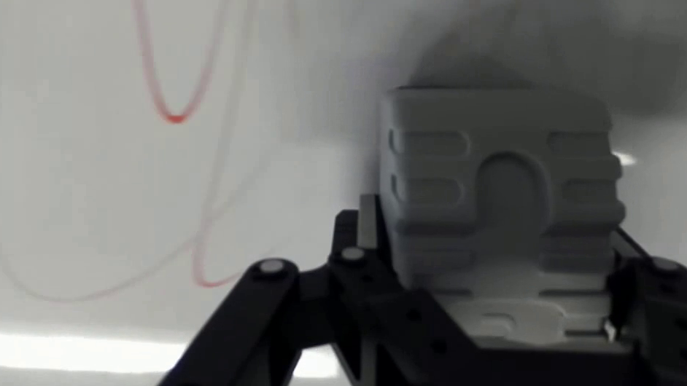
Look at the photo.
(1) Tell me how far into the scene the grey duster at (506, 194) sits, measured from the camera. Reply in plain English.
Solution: 133 millimeters, roughly.
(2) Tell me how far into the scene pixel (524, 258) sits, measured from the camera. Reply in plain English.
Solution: 131 millimeters, roughly.
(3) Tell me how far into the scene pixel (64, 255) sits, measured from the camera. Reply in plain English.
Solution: 176 millimeters, roughly.
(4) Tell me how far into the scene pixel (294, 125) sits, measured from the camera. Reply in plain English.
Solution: 158 millimeters, roughly.
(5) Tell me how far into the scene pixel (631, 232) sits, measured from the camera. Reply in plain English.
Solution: 169 millimeters, roughly.
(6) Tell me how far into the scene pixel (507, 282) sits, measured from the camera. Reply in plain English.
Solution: 131 millimeters, roughly.
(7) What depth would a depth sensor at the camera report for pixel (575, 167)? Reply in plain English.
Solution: Roughly 131 millimeters.
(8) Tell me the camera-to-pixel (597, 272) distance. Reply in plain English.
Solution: 130 millimeters from the camera.
